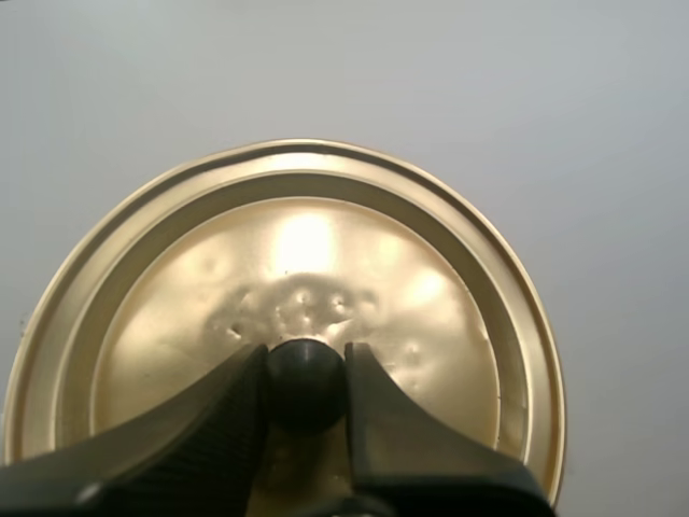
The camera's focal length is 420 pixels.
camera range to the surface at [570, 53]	275 mm
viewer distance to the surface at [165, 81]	237 mm
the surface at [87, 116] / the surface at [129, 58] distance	44 mm
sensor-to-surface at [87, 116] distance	224 mm
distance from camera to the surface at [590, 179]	245 mm
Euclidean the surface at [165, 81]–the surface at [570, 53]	256 mm
